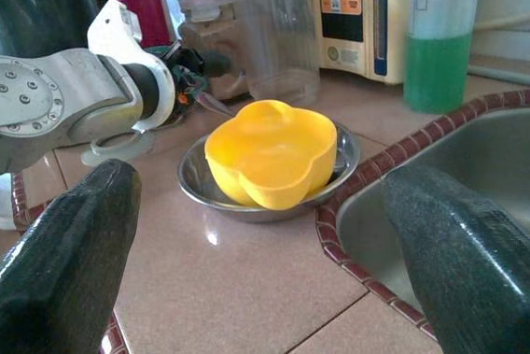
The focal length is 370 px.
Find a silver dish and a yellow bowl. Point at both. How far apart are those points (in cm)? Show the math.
Silver dish: pixel (195, 177), depth ≈ 36.0 cm
Yellow bowl: pixel (270, 155), depth ≈ 35.2 cm
Offset across the image ≈ 7.4 cm
Depth offset = 36.0 − 35.2 = 0.8 cm
Straight-line distance = √(offset across the image² + depth offset²) = √(7.4² + 0.8²) = 7.4 cm
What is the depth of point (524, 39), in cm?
46.8
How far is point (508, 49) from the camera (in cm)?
48.7
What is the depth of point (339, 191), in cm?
33.3
